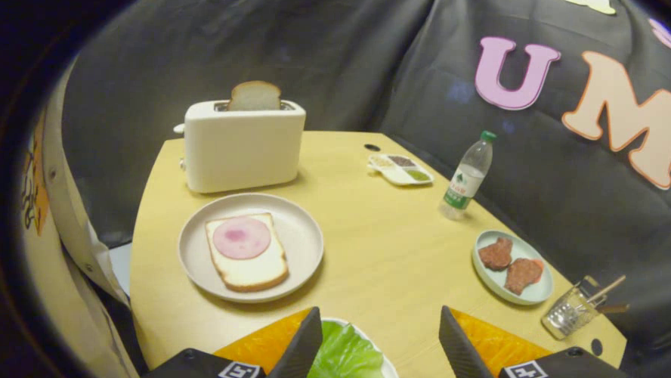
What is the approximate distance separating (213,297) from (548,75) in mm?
898

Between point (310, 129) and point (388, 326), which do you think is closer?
point (388, 326)

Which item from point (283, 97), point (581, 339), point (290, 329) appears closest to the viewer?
point (290, 329)

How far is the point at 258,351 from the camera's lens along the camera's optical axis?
82 mm

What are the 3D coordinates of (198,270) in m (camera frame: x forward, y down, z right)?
(0.272, 0.110, -0.187)

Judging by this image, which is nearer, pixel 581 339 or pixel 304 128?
pixel 581 339

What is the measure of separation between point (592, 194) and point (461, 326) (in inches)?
24.19

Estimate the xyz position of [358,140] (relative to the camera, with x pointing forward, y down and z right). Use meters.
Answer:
(0.820, -0.186, 0.072)

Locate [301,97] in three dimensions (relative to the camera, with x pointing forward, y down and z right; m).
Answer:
(0.907, -0.407, -0.147)

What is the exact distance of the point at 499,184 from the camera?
0.62 m

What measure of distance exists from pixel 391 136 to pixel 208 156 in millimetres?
787

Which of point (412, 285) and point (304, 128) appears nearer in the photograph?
point (412, 285)

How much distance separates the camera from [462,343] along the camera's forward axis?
7.8 cm

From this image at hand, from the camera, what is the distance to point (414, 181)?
0.58 m

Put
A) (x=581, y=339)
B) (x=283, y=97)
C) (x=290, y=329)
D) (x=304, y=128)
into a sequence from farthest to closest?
(x=304, y=128)
(x=283, y=97)
(x=581, y=339)
(x=290, y=329)

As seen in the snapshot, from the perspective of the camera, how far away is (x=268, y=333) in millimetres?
100

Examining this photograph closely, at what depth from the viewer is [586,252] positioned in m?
0.36

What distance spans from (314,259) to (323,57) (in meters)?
0.85

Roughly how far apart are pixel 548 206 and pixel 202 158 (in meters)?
0.80

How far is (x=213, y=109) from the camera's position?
375 millimetres

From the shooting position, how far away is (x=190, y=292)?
251 millimetres

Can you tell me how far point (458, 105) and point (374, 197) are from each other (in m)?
0.51

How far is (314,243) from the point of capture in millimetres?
343
